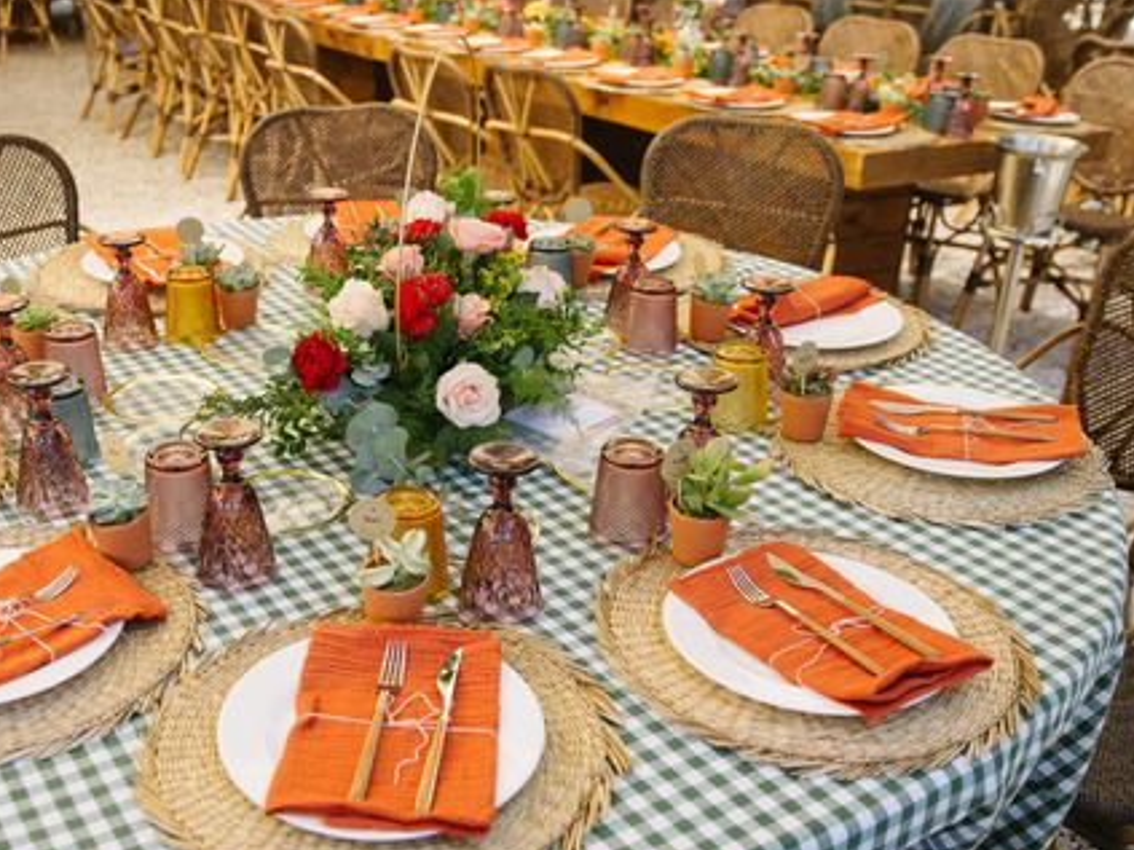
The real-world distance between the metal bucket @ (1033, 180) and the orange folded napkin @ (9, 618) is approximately 9 ft.
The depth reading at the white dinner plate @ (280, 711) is 5 ft.
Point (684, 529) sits 5 ft from the camera.
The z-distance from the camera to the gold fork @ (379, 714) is 5 ft.
